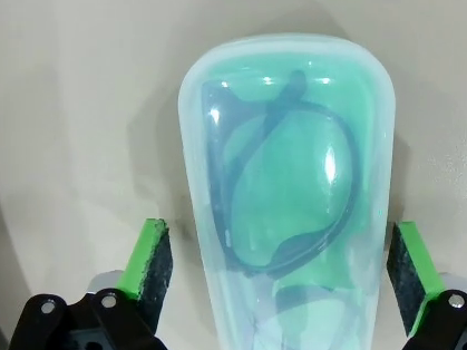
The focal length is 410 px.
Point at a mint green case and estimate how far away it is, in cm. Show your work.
Pixel: (288, 211)
Opposite edges: (191, 199), (388, 204)
Size in pixels = sqrt((388 - 191)^2 + (204 - 199)^2) = 197 px
Actual size: about 6.1 cm
Distance from the camera = focal length * actual size / size in pixels = 410 * 6.1 / 197 = 12.7 cm
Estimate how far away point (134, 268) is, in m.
0.10
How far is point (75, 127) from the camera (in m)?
0.14
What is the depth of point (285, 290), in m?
0.13
